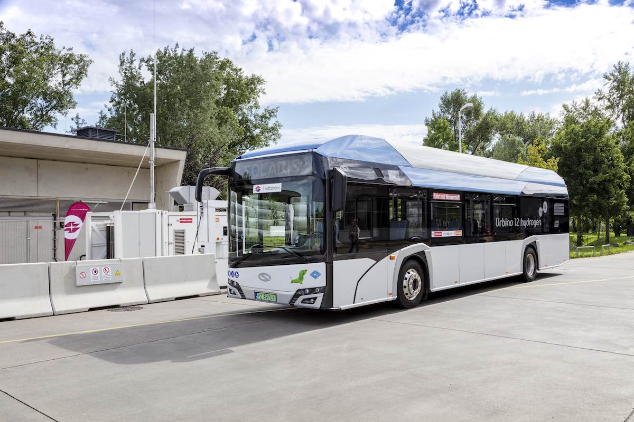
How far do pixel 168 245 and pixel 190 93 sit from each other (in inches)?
1134

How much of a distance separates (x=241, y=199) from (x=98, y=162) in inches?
578

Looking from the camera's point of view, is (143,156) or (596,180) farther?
(596,180)

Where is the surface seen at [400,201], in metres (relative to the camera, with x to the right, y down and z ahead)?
(1.63, -0.19, 10.10)

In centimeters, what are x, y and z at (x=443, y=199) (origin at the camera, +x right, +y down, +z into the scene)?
(277, -26, 1130)

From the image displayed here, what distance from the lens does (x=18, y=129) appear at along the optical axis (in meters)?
17.7

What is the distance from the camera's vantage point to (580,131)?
3425 centimetres

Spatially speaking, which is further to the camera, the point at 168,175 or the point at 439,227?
the point at 168,175

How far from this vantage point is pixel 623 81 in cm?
5388

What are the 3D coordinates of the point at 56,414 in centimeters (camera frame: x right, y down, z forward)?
(-242, 190, 478)

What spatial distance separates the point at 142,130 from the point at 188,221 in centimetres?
2976

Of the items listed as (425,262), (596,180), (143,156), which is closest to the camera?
(425,262)

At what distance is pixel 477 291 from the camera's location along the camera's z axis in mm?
13094

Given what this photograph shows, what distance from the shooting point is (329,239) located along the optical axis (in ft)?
27.9

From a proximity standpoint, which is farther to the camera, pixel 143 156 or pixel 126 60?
pixel 126 60

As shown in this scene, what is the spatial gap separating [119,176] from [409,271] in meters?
16.6

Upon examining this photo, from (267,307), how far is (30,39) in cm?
3778

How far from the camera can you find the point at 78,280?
35.9 ft

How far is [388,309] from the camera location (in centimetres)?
1039

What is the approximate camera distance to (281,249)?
8.78 m

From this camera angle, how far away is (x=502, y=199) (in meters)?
13.4

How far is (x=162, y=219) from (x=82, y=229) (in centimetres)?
708

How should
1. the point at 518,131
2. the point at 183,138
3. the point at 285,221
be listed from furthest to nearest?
the point at 518,131, the point at 183,138, the point at 285,221
